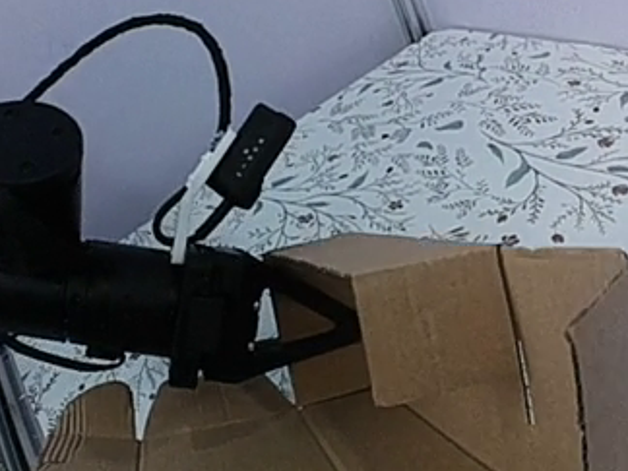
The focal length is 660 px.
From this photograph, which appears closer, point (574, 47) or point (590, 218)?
point (590, 218)

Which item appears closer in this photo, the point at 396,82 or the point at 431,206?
the point at 431,206

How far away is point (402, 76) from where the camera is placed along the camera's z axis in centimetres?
81.7

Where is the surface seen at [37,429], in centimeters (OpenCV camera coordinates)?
(-23.7, 16.9, 52.0)

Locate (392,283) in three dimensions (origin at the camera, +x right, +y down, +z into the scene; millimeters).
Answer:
(22, 14, 185)

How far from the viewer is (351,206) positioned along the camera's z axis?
62.5 cm

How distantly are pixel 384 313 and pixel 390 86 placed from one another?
2.188 feet

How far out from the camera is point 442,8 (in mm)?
886

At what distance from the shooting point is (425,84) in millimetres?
781

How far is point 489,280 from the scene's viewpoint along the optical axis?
0.193 m

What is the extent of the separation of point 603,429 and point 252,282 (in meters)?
0.221

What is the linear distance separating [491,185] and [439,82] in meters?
0.241

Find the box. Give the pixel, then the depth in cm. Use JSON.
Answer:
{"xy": [450, 409], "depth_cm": 26.4}

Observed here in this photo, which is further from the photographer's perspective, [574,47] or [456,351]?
[574,47]

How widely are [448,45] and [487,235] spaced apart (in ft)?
1.369

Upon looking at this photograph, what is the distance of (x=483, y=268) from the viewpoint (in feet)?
0.632

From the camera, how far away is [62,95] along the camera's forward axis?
27.50 inches

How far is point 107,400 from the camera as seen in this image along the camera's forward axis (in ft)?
1.142
